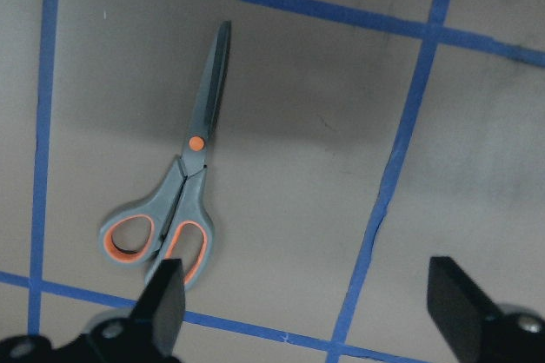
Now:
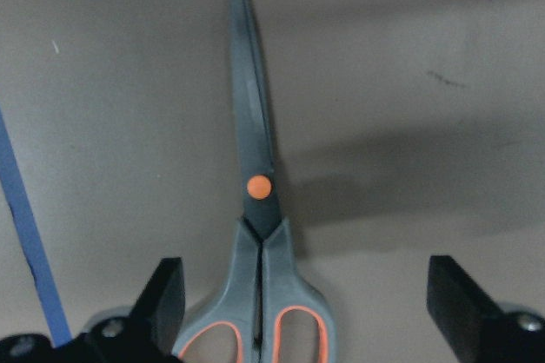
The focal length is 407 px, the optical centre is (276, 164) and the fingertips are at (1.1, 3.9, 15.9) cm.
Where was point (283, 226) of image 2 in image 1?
[202, 172]
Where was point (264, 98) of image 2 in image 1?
[218, 94]
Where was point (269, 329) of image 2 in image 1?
[172, 231]
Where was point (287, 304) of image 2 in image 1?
[188, 219]
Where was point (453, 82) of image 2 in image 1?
[329, 126]
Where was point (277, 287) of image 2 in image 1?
[186, 207]
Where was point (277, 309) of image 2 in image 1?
[181, 220]
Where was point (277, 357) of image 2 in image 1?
[172, 248]
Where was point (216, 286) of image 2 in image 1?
[150, 193]
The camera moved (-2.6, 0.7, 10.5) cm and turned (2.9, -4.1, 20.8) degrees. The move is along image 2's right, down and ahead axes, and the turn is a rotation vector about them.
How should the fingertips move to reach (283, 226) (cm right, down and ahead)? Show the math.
Same point in image 1: (202, 172)
Lens distortion: small
Corrected for the turn = (202, 172) rotated by (-2.9, 4.1, -20.8) degrees = (242, 212)
Shift in x = 242 - 283 = -41 px
Pixels from centre = 242 - 276 = -34 px
Depth = (focal length × move right - pixels from centre × move ahead) / shift = (407 × (-2.6) - (-34) × 10.5) / (-41) = (-1058.2 - (-357)) / (-41) = -701.2 / (-41) = 17.1 cm
Right of the camera = (x - centre x) × depth / focal length = (283 - 276) × 17.1 / 407 = 0.3 cm
Down from the camera = (y - centre y) × depth / focal length = (226 - 164) × 17.1 / 407 = 2.6 cm
Offset = (right, down, depth) - fingertips = (0.3, 2.6, 17.1) - (1.1, 3.9, 15.9) = (-0.8, -1.3, 1.2) cm
Would closing now pinch that exact spot? maybe
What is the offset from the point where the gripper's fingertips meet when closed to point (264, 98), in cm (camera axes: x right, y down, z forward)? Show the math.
Same point in image 1: (218, 94)
Lens distortion: small
Corrected for the turn = (218, 94) rotated by (-2.9, 4.1, -20.8) degrees = (230, 135)
Shift in y = 135 - 98 = 37 px
Pixels from centre = 135 - 164 = -29 px
Depth = (focal length × move down - pixels from centre × move ahead) / shift = (407 × 0.7 - (-29) × 10.5) / 37 = (284.9 - (-304.5)) / 37 = 589.4 / 37 = 15.9 cm
Right of the camera = (x - centre x) × depth / focal length = (264 - 276) × 15.9 / 407 = -0.5 cm
Down from the camera = (y - centre y) × depth / focal length = (98 - 164) × 15.9 / 407 = -2.6 cm
Offset = (right, down, depth) - fingertips = (-0.5, -2.6, 15.9) - (1.1, 3.9, 15.9) = (-1.6, -6.5, 0.0) cm
Would closing now pinch that exact spot? no
